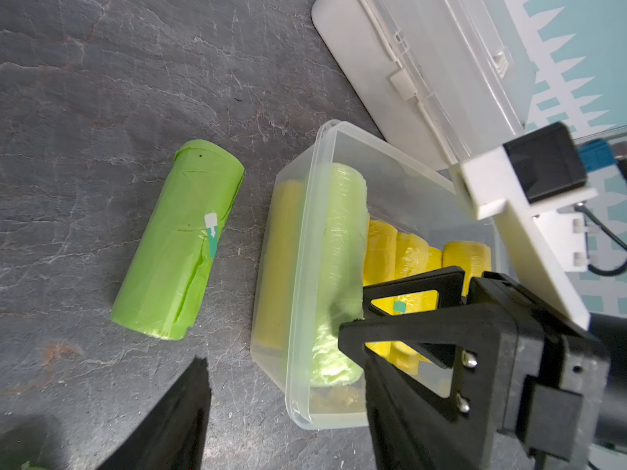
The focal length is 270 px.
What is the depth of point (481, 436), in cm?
11.3
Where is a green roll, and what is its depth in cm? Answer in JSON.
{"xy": [159, 298], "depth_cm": 16.1}
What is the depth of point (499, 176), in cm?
13.1
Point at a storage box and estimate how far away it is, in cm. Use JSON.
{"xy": [430, 53], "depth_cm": 27.1}
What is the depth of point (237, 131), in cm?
25.3
